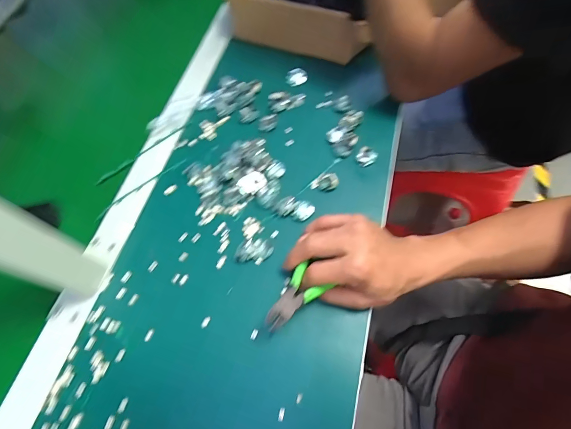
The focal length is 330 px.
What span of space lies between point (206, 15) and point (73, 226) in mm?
659

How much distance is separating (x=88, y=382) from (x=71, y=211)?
28.18 inches

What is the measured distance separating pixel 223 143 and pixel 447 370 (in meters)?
0.425

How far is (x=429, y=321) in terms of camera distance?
1.554ft

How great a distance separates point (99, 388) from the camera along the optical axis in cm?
33.2

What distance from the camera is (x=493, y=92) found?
51.7 cm

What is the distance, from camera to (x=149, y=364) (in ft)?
1.113

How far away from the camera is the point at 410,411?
450mm

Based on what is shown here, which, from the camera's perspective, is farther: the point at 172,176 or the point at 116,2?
the point at 116,2

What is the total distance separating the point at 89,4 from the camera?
0.665 meters

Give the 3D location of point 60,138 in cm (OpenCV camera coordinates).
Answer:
(-56.8, -19.1, 82.3)

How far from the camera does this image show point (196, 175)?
434 millimetres

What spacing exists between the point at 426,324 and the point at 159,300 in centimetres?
36.5

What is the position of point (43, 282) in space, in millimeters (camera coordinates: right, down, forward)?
(-227, 63, 306)

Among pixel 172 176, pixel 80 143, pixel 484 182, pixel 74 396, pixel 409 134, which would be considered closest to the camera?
pixel 74 396

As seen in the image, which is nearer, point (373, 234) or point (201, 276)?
point (373, 234)

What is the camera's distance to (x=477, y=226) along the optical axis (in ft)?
1.198

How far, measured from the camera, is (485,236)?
0.357 meters

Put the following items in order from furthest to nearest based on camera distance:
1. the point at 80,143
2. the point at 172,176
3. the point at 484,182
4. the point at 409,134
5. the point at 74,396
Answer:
the point at 80,143 → the point at 484,182 → the point at 409,134 → the point at 172,176 → the point at 74,396

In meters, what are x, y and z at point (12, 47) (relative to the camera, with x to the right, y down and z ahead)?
(-0.570, -0.349, 0.683)

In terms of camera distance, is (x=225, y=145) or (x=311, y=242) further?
(x=225, y=145)

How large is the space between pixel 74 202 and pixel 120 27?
18.77 inches

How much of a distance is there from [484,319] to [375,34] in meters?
0.425
